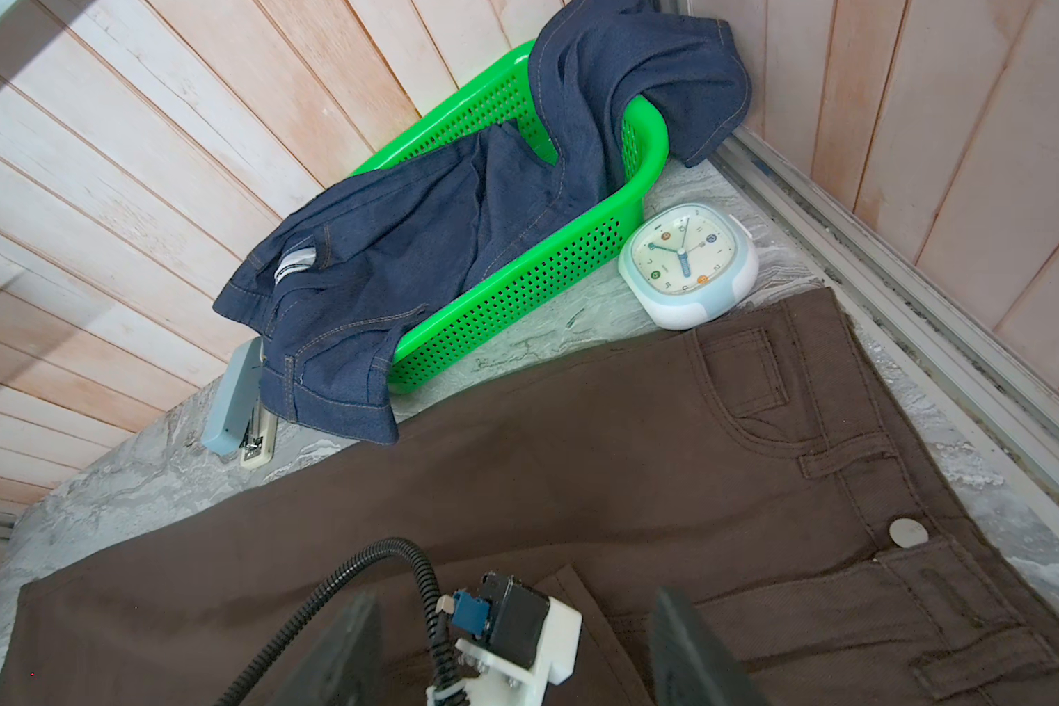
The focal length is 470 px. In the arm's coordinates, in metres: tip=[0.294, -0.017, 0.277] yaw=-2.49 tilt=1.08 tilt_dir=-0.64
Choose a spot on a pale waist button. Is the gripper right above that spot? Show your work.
Pale waist button: pixel (907, 533)
Spot straight below the gripper: (689, 637)
Error right in the picture ≈ 0.128 m
Error up in the picture ≈ 0.046 m
Picture right, in the arm's axes = (cos(yaw), sin(yaw)) = (cos(-2.49), sin(-2.49)) = (-0.795, -0.606)
Picture up, in the arm's axes = (-sin(yaw), cos(yaw)) = (0.606, -0.795)
Move = error right · picture right + error up · picture up = 0.128 · (-0.795, -0.606) + 0.046 · (0.606, -0.795) = (-0.074, -0.114) m
Target = tip + move = (0.294, -0.017) + (-0.074, -0.114) = (0.220, -0.131) m
Length of the move = √((-0.074)² + (-0.114)²) = 0.136 m
Lined up (within 0.02 m)? 0.136 ≥ 0.02, so no
